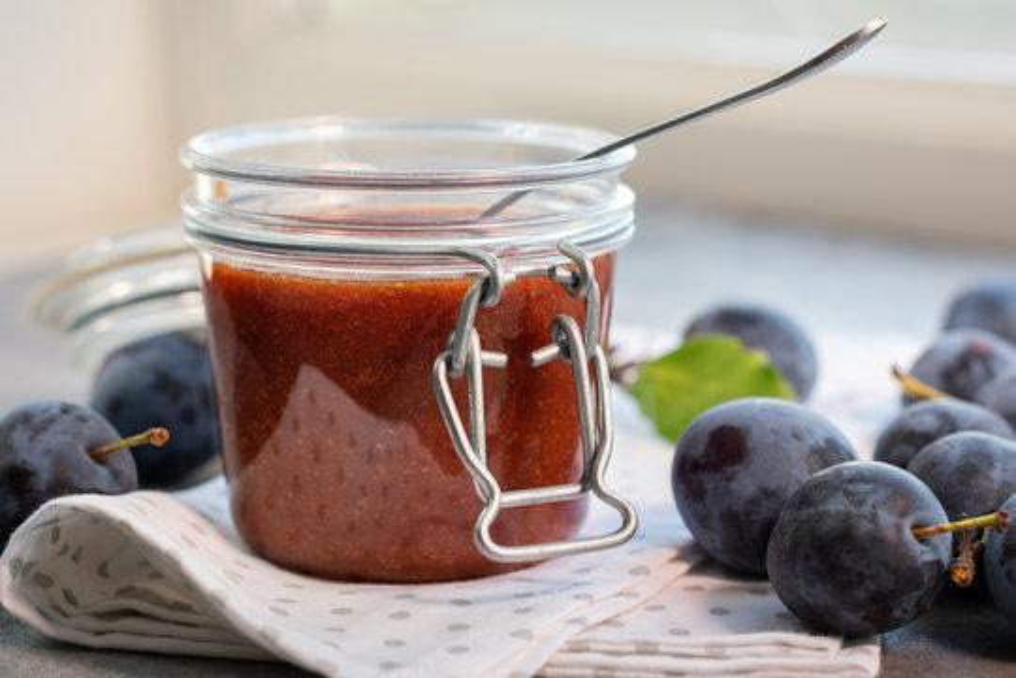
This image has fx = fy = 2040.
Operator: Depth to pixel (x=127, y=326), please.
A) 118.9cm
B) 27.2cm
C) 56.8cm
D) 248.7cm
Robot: C) 56.8cm
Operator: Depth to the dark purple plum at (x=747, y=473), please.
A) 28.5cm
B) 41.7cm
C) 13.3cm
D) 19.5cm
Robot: B) 41.7cm
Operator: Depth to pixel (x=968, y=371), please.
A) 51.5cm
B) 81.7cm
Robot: A) 51.5cm
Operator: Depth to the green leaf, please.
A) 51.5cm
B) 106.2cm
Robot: A) 51.5cm
